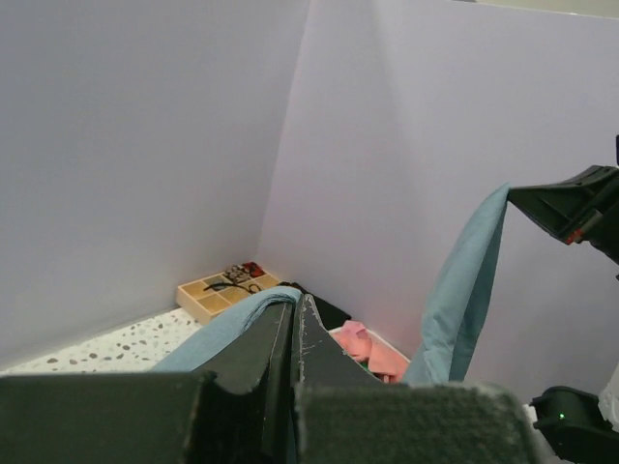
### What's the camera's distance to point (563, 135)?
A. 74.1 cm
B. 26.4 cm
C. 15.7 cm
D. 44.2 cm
A

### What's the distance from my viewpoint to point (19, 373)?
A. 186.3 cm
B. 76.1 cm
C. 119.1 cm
B

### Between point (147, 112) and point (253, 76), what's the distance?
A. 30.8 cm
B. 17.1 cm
A

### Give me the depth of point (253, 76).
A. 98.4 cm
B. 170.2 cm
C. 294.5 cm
A

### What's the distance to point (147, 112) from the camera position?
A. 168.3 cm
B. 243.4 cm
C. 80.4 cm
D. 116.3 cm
C

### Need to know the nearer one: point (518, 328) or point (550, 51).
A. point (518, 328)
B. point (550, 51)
B

